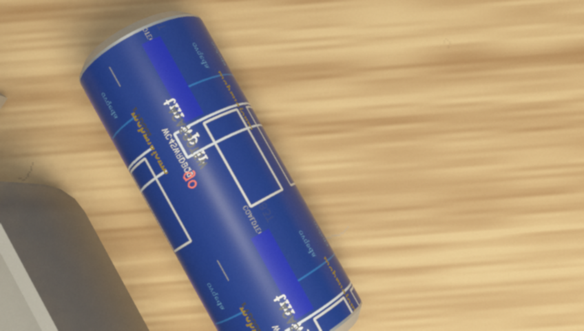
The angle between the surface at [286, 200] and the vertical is 38°.
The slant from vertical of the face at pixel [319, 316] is 67°.
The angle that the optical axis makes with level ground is 87°.
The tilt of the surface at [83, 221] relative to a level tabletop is 90°.
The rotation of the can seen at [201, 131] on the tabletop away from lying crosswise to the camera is 60°.
